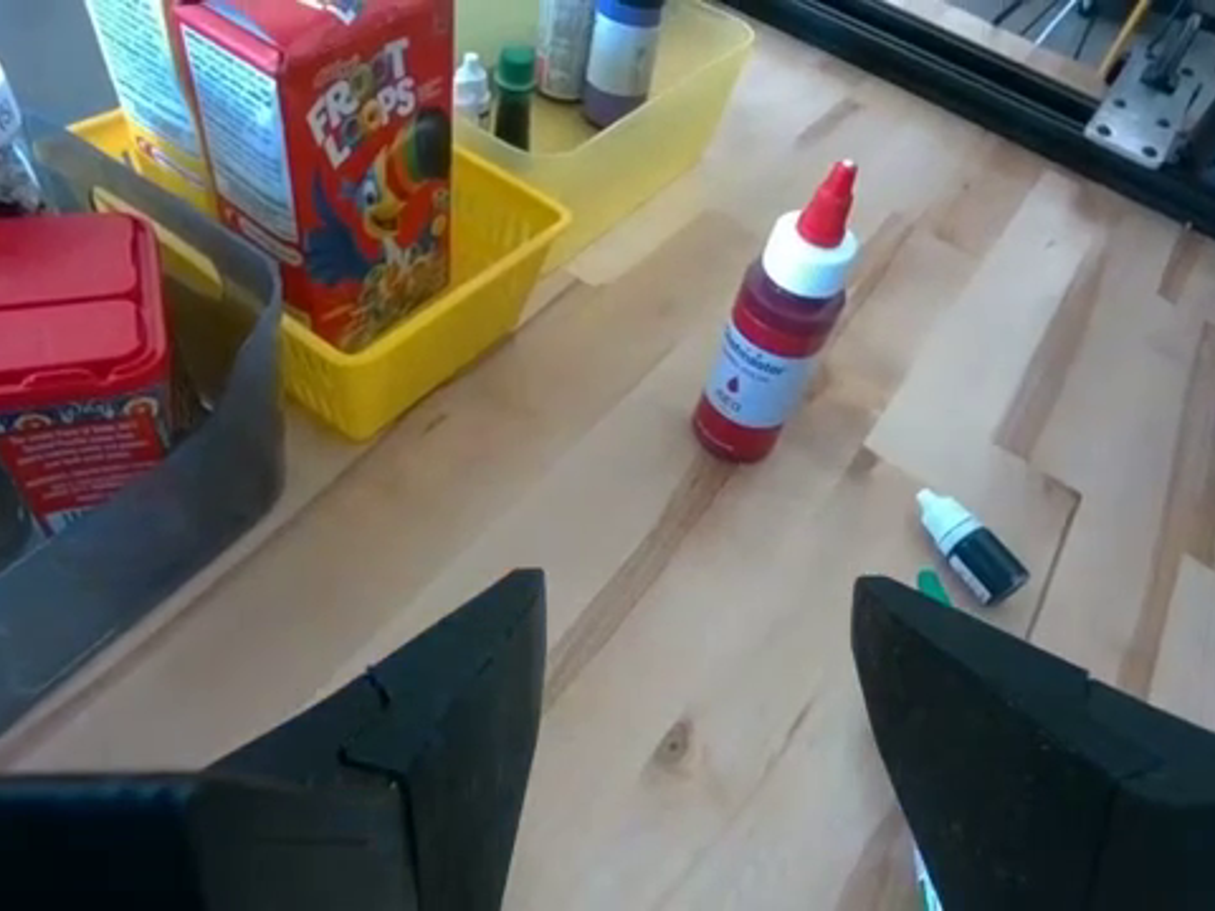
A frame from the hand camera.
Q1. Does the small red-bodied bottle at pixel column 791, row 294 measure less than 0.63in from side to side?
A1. No.

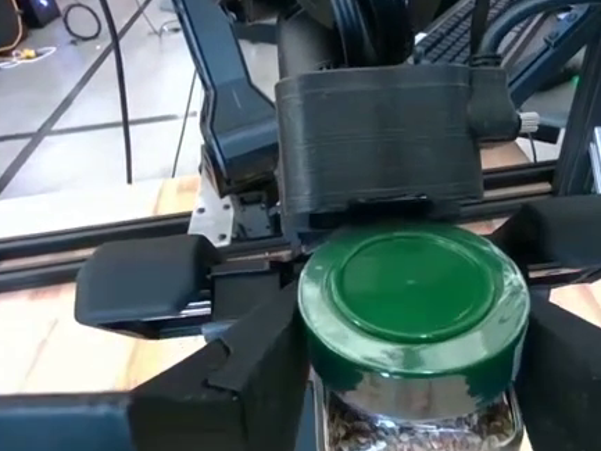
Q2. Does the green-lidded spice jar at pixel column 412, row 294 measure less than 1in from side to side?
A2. No.

